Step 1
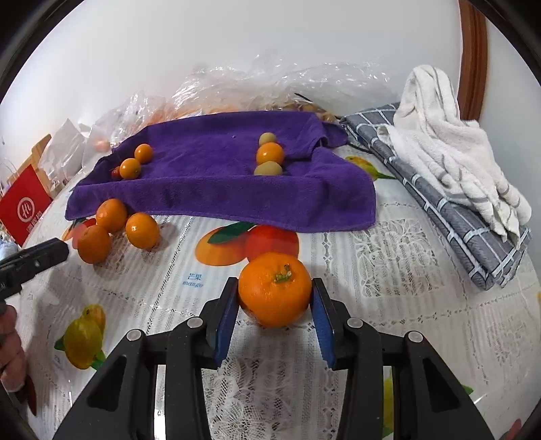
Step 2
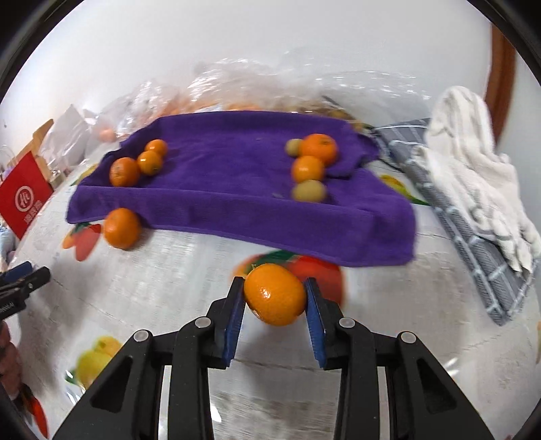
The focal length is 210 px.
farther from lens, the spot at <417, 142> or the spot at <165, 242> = The spot at <417, 142>
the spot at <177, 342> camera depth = 2.4 inches
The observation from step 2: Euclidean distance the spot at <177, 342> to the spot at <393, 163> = 12.6 inches
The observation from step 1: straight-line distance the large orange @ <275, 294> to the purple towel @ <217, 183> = 4.3 inches
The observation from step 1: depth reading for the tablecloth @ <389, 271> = 5.5 inches
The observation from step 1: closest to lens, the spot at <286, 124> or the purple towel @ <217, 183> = The purple towel @ <217, 183>
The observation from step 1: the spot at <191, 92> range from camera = 13.4 inches
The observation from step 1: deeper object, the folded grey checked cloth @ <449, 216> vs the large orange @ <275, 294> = The folded grey checked cloth
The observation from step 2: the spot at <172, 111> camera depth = 12.7 inches
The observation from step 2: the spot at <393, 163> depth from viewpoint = 10.2 inches
